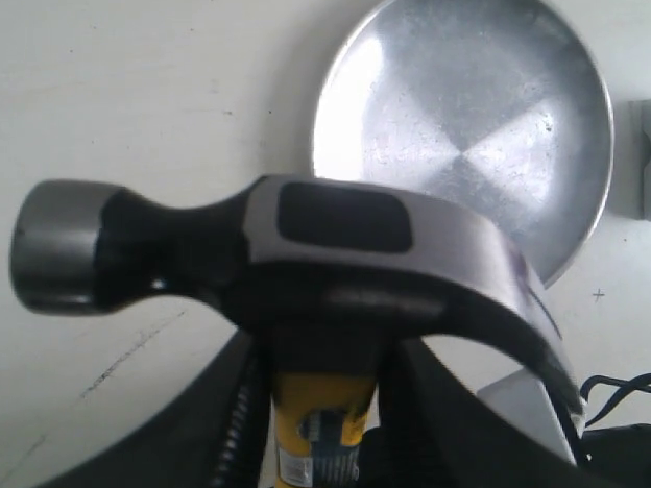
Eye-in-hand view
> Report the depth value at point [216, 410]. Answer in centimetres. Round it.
8 cm.
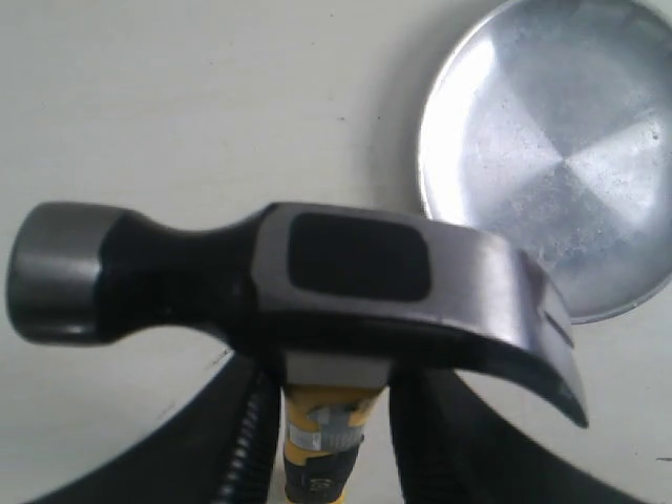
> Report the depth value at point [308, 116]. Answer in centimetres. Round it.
30 cm.
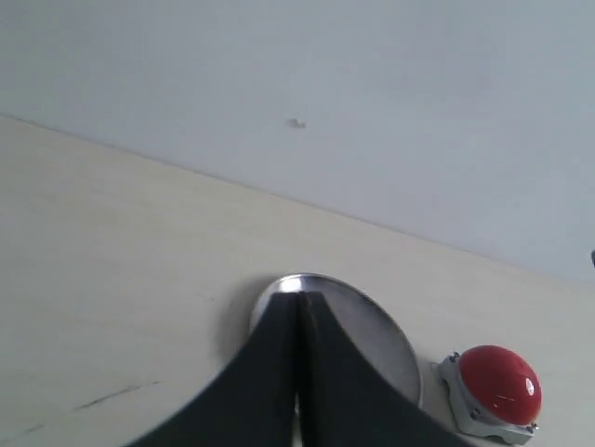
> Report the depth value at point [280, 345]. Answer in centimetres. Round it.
9 cm.
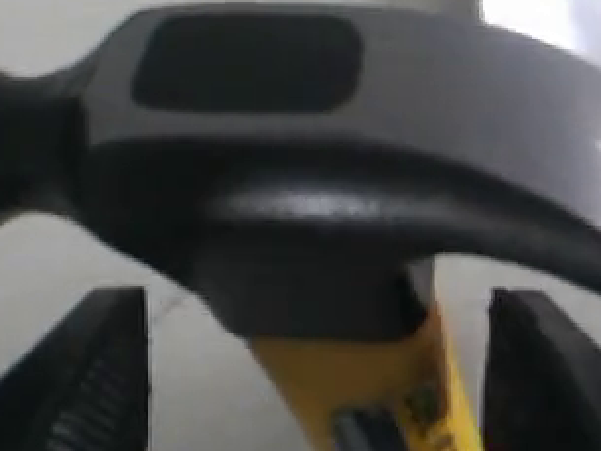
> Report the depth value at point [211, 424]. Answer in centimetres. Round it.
31 cm.
